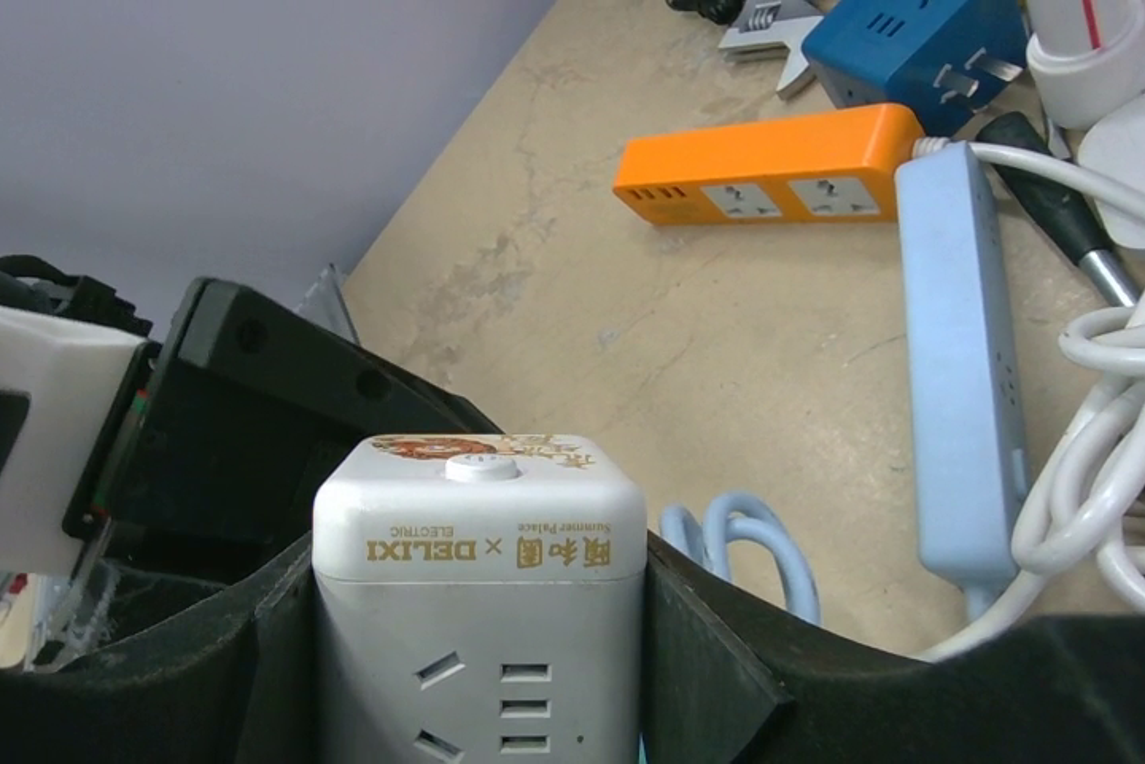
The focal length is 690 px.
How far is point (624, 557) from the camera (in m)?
0.099
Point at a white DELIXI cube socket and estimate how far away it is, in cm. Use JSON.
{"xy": [477, 529], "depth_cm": 9.7}
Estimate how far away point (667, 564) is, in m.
0.107
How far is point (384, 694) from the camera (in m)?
0.099
